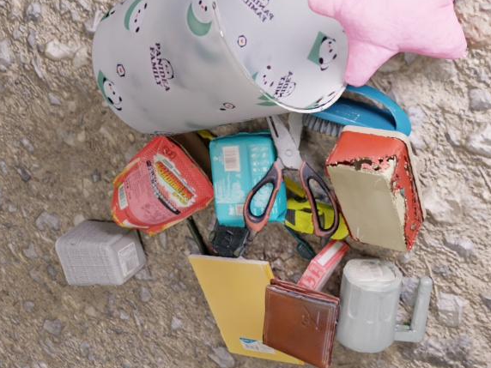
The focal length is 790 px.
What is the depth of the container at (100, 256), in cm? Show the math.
Endpoints: (56, 252), (144, 252)
Actual size ≈ 14.7 cm
Apparent size = 144 − 56 = 88 px
Depth = focal length × actual size / apparent size = 790 × 14.7 / 88 = 132.0 cm
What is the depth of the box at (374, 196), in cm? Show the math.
Endpoints: (363, 127), (385, 248)
Actual size ≈ 14.9 cm
Apparent size = √((385 − 363)² + (248 − 127)²) = 123 px
Depth = focal length × actual size / apparent size = 790 × 14.9 / 123 = 95.7 cm
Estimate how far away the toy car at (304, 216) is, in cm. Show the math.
Endpoints: (284, 219), (349, 231)
Actual size ≈ 9.0 cm
Apparent size = √((349 − 284)² + (231 − 219)²) = 66 px
Depth = focal length × actual size / apparent size = 790 × 9.0 / 66 = 107.7 cm
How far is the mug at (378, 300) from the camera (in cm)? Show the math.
Endpoints: (339, 305), (429, 305)
Actual size ≈ 12.1 cm
Apparent size = 429 − 339 = 90 px
Depth = focal length × actual size / apparent size = 790 × 12.1 / 90 = 106.2 cm
